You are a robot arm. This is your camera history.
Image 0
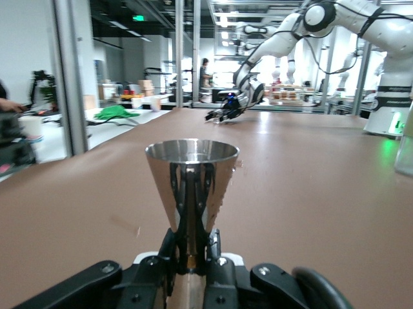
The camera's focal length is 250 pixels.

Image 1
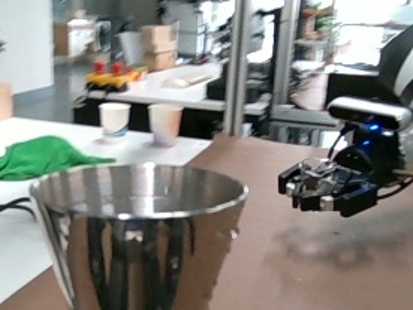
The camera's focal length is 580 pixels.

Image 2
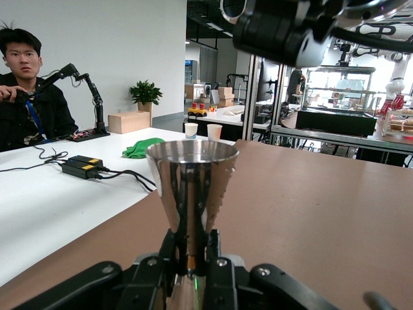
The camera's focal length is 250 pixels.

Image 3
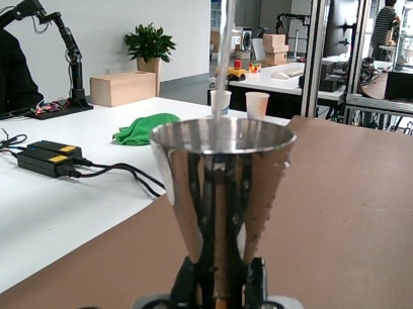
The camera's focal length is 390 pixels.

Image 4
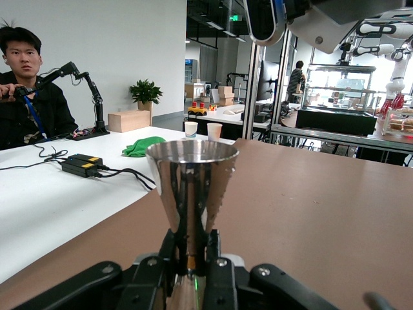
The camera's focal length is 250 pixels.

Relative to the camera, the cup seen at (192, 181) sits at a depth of 113 mm.
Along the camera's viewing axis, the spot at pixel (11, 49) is 1216 mm out.
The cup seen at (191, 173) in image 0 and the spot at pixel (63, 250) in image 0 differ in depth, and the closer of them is the cup seen at (191, 173) in image 0.
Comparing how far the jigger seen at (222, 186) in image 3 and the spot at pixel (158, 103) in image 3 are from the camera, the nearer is the jigger seen at (222, 186) in image 3.
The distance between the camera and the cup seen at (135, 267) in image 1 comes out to 108 mm.
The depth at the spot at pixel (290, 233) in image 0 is 324 mm.
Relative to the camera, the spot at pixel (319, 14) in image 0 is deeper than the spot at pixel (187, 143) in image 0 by 804 mm.
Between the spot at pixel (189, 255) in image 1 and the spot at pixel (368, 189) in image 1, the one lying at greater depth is the spot at pixel (368, 189) in image 1.
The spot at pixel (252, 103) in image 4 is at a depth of 1230 mm.
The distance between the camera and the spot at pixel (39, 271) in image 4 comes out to 374 mm.
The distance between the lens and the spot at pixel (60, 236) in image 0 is 305 mm.
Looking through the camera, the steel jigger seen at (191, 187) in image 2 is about 115 mm away.
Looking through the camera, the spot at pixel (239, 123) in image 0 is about 1195 mm away.
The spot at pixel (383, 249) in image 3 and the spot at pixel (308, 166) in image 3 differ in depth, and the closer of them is the spot at pixel (383, 249) in image 3.
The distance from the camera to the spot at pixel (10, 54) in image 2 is 1220 mm.
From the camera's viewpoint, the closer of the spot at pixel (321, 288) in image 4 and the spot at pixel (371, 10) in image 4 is the spot at pixel (371, 10) in image 4.
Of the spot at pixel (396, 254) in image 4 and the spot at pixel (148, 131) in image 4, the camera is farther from the spot at pixel (148, 131) in image 4.
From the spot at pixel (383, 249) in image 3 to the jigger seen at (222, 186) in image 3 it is 502 mm.
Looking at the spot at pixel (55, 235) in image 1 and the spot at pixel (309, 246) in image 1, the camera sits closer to the spot at pixel (55, 235) in image 1.
